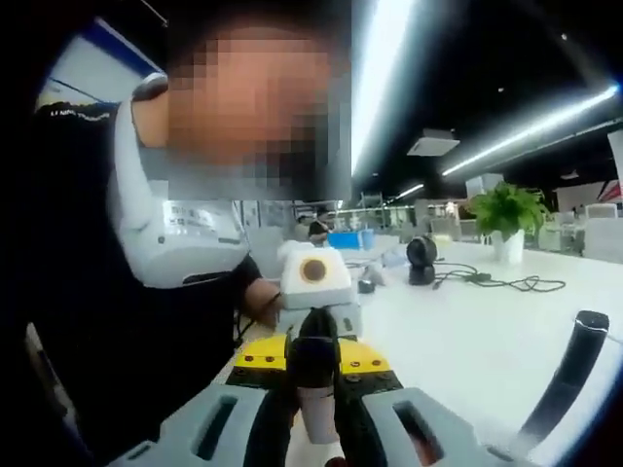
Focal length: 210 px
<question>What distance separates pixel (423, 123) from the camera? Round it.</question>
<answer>286 cm.</answer>
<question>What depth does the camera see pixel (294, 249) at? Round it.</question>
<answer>27 cm.</answer>
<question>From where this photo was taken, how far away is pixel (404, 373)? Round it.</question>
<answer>20 cm.</answer>
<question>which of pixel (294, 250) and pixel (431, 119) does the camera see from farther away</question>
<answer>Pixel (431, 119).</answer>
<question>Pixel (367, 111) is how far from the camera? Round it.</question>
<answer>260 cm.</answer>
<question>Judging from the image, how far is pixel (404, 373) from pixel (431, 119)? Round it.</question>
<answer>377 cm.</answer>
